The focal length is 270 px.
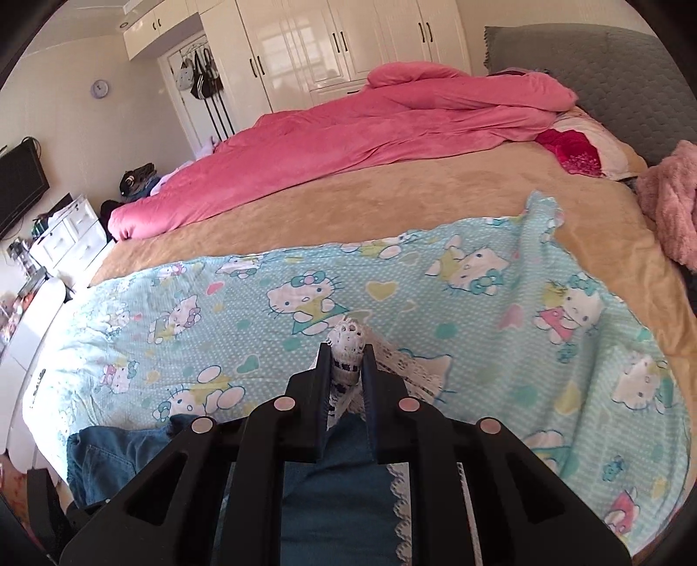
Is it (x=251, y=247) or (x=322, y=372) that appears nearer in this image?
(x=322, y=372)

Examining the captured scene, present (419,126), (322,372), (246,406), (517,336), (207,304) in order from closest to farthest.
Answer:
1. (322,372)
2. (517,336)
3. (246,406)
4. (207,304)
5. (419,126)

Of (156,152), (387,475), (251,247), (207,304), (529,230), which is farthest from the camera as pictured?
(156,152)

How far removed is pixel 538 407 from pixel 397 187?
48.4 cm

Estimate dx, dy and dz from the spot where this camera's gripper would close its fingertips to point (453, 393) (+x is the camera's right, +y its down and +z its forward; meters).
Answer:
(0.094, 0.059, 0.082)

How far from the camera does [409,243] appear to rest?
367 millimetres

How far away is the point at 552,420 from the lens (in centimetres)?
15.5

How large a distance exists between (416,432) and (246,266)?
16.67 inches

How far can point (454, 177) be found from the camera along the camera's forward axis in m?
0.521

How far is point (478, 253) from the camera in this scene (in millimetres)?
320

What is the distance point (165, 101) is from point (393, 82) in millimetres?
3197

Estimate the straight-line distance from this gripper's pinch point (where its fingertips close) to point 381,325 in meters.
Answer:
0.166

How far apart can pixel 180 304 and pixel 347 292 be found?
306mm

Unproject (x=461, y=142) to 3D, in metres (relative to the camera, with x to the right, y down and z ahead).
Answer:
(0.328, -0.410, 0.630)

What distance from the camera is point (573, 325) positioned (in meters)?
0.216

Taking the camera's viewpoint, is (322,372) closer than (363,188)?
Yes

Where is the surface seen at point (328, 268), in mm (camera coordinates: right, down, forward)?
(-25, -25, 375)

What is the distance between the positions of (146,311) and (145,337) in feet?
0.254

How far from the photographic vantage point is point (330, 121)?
76.2 cm

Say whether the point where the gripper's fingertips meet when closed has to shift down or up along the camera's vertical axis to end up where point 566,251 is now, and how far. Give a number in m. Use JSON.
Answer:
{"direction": "up", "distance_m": 0.084}

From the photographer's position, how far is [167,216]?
687 mm

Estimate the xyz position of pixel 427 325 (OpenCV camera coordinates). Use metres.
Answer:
(0.085, 0.040, 0.271)

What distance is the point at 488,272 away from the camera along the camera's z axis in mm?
294

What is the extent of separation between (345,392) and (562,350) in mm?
231

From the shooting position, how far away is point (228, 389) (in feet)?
0.875

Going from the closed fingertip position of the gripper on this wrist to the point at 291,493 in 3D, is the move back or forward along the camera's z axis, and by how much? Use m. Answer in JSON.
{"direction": "forward", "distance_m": 0.037}

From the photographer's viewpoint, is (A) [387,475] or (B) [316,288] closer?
(A) [387,475]
